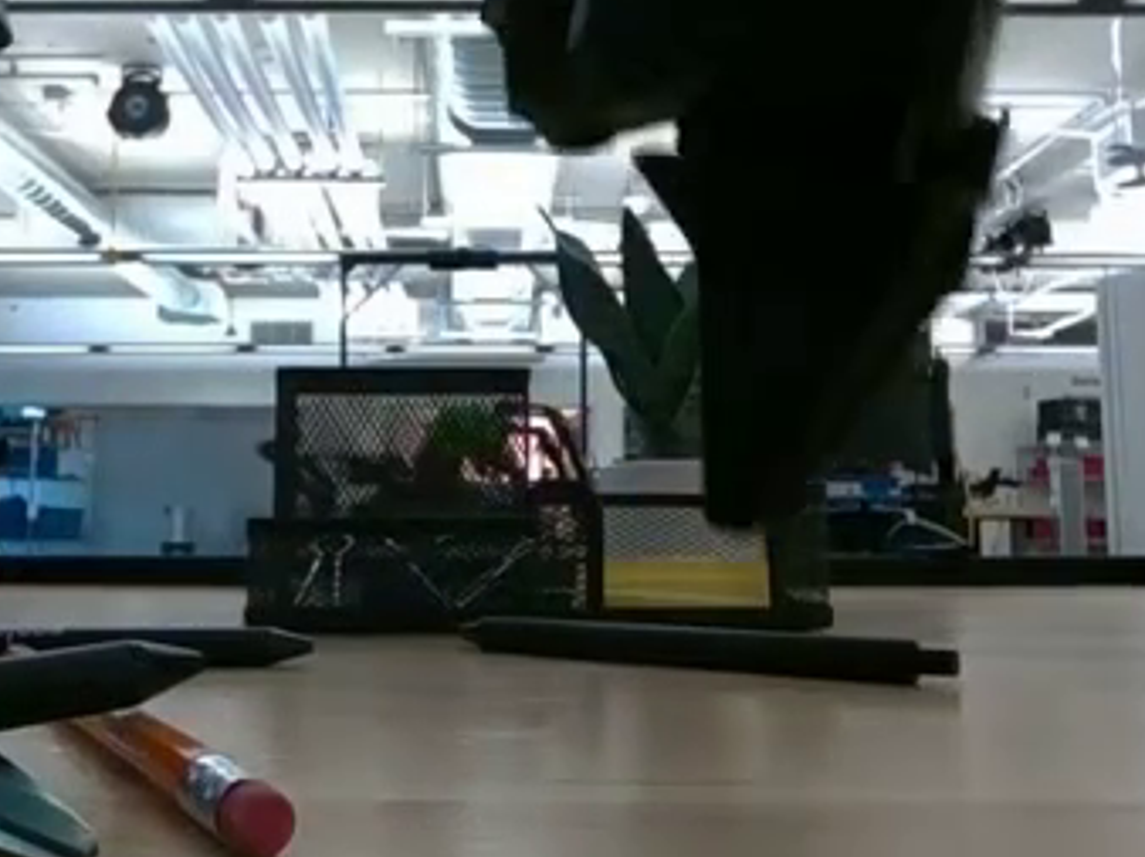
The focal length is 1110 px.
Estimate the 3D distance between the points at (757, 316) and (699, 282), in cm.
1.3
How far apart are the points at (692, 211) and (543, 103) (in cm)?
6.7
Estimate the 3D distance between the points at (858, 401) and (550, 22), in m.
0.114
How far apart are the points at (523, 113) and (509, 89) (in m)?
0.013
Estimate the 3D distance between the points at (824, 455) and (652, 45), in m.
0.128
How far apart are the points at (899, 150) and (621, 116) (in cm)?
10.2
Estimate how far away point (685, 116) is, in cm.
28.6
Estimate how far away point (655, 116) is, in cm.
28.6
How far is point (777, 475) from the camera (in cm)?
22.5
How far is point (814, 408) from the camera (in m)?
0.219
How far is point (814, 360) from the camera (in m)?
0.216
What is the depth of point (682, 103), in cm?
27.9
